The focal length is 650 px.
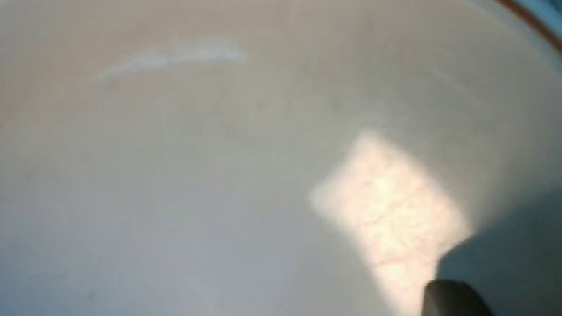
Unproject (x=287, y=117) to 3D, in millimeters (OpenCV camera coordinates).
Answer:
(1, -7, 115)

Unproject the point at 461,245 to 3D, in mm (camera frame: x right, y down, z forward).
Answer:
(32, 16, 117)

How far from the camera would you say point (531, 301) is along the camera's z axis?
116 mm

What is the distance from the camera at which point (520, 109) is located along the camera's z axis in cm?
11.2

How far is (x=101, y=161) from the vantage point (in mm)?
120

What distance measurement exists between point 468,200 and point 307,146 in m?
0.03

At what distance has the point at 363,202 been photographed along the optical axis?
117mm

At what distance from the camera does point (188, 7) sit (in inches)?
4.24

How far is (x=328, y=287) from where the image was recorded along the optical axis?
121 mm

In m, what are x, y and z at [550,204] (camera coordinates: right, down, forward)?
(0.046, 0.008, 0.113)

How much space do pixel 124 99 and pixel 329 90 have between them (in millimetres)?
36

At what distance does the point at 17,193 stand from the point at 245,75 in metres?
0.05

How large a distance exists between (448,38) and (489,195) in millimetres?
28

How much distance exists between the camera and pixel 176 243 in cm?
12.3

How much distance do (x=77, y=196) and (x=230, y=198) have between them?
0.094ft

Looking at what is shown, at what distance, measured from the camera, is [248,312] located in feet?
0.41

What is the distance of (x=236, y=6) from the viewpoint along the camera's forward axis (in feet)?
0.35
